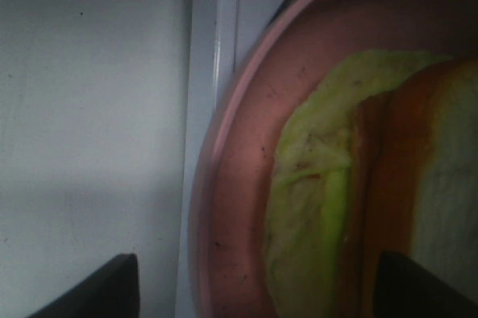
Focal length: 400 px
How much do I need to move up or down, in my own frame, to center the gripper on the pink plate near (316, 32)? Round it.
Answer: 7 cm up
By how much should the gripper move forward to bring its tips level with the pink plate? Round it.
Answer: 7 cm
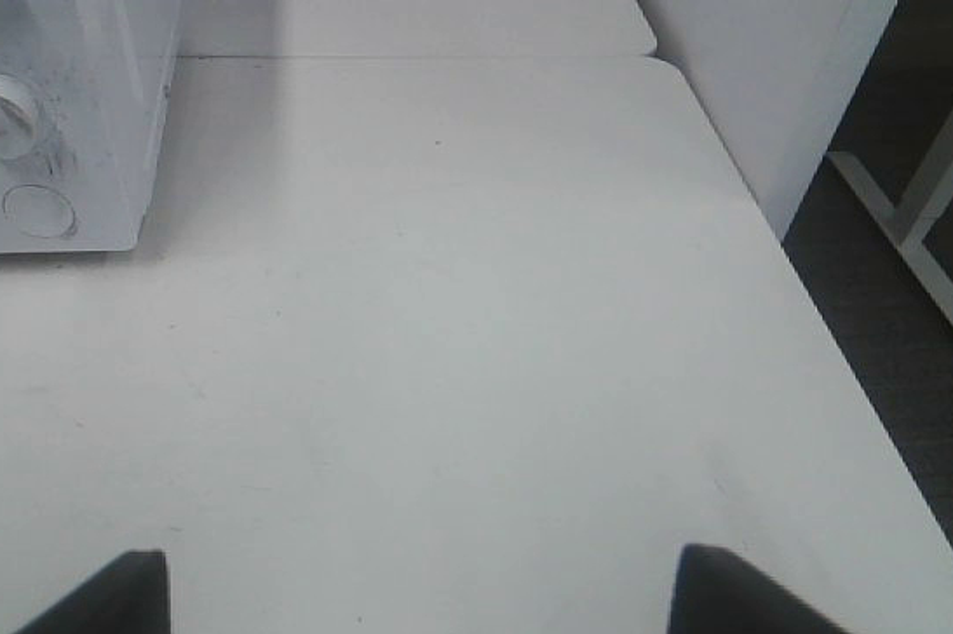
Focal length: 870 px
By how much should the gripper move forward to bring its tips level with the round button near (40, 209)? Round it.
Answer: 38 cm
